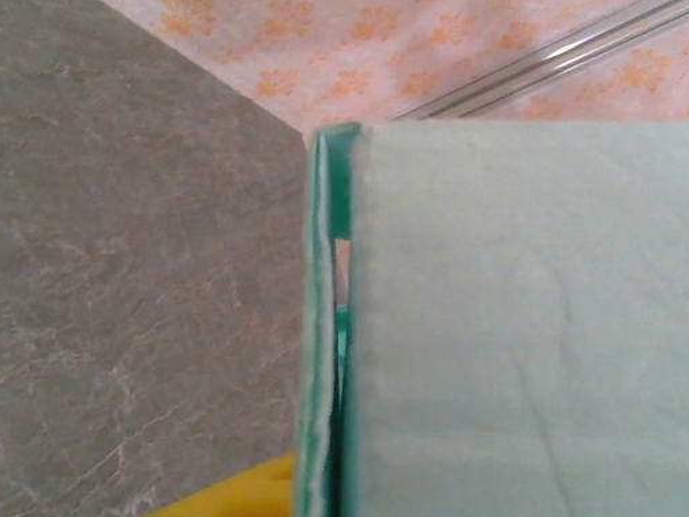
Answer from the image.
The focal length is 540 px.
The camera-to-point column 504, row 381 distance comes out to 6.2 cm.
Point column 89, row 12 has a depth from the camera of 40.3 cm.
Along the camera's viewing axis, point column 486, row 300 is 6.6 cm out.
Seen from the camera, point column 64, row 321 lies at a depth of 29.2 cm.
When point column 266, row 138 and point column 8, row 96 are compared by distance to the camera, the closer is point column 8, row 96.
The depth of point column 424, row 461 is 5.8 cm.
